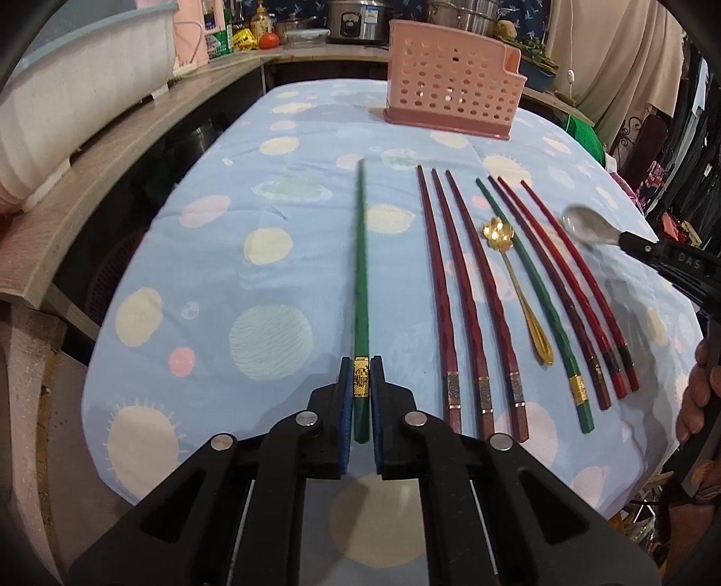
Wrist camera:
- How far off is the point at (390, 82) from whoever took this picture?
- 10.7 inches
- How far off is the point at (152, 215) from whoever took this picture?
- 18.3 inches
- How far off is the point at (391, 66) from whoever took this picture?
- 10.0 inches
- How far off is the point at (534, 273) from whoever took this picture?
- 7.0 inches
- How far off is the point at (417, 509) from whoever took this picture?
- 3.9 inches
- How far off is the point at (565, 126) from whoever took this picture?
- 28.8 inches
